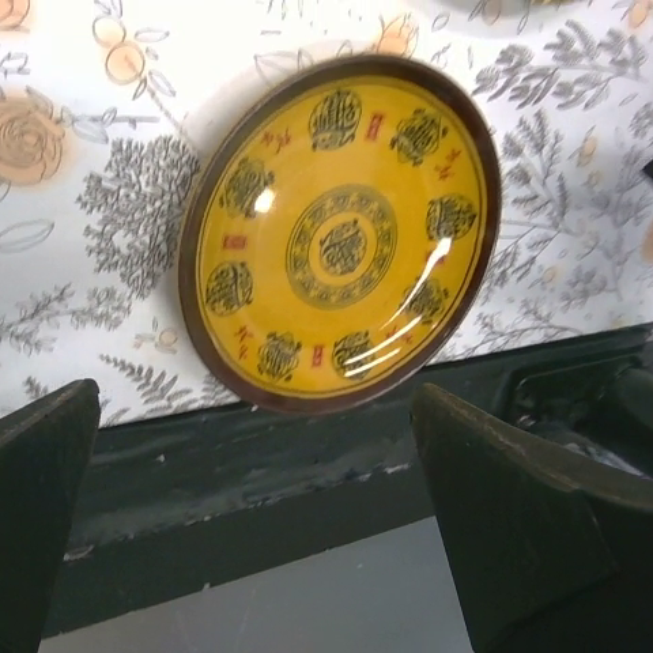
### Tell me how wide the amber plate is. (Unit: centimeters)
14.8 cm

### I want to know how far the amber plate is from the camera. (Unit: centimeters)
22.7 cm

